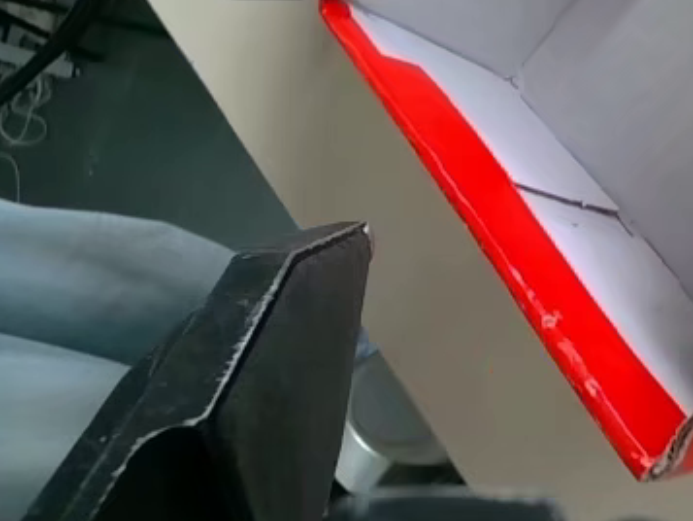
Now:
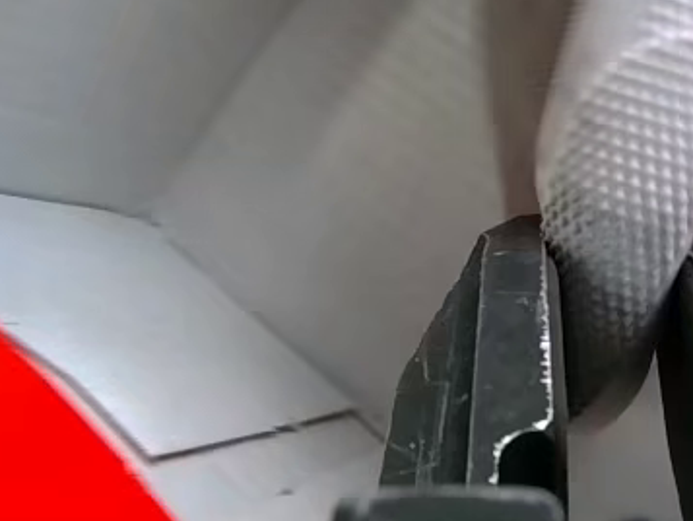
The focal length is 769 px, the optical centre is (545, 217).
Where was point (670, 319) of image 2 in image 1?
on the gripper
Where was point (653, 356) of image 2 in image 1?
on the gripper
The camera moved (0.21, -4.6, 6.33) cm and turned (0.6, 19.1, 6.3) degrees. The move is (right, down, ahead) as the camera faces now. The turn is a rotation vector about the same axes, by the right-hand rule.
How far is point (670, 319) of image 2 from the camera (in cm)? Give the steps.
In image 1: it moves with the camera, so can't triangulate
Estimated depth: about 7.9 cm
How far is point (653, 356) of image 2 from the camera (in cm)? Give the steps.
In image 1: it moves with the camera, so can't triangulate
Estimated depth: about 8.2 cm
